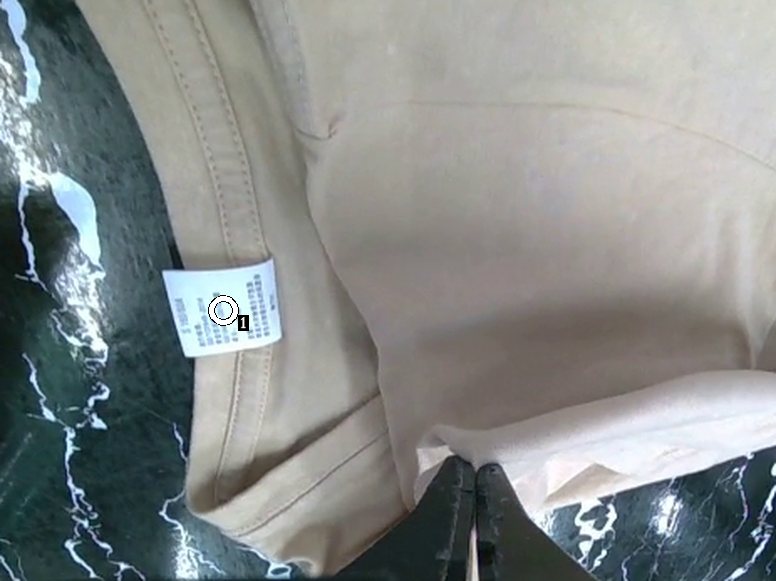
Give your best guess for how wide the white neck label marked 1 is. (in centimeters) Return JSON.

{"result_cm": 3.0}

